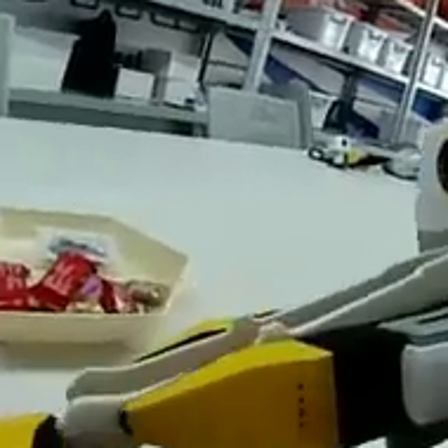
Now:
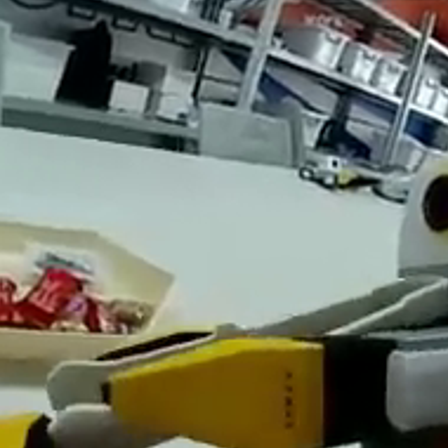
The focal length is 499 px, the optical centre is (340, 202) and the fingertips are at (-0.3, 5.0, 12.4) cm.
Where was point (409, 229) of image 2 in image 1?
[424, 197]
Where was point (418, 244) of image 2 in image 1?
[434, 209]
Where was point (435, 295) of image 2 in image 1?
out of view
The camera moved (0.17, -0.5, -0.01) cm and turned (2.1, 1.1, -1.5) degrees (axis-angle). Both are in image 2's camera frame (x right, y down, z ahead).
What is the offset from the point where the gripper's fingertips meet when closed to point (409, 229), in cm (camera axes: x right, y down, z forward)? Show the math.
In image 1: (424, 197)
Lens distortion: small
Without the rotation = (424, 197) rotated by (-2.1, -1.1, 1.5) degrees = (414, 217)
Disparity in y = 217 − 229 = -12 px
Pixels from centre = 217 − 202 = 15 px
Depth = (focal length × move down − pixels from centre × move ahead) / disparity = (499 × (-0.5) − 15 × (-0.01)) / (-12) = (-249.5 − (-0.15)) / (-12) = -249.35 / (-12) = 20.8 cm
Right of the camera = (x − centre x) × depth / focal length = (409 − 340) × 20.8 / 499 = 2.9 cm
Down from the camera = (y − centre y) × depth / focal length = (229 − 202) × 20.8 / 499 = 1.1 cm
From the fingertips = (right, down, depth) − fingertips = (2.9, 1.1, 20.8) − (-0.3, 5.0, 12.4) = (3.2, -3.9, 8.4) cm
Between the fingers? no
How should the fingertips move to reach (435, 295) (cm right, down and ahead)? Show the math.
In image 1: out of view, so can't triangulate
Depth ≈ 17.6 cm
Right of the camera = (x − centre x) × depth / focal length = (435 − 340) × 17.6 / 499 = 3.4 cm
Down from the camera = (y − centre y) × depth / focal length = (295 − 202) × 17.6 / 499 = 3.3 cm
From the fingertips = (right, down, depth) − fingertips = (3.4, 3.3, 17.6) − (-0.3, 5.0, 12.4) = (3.7, -1.7, 5.2) cm
Between the fingers? no
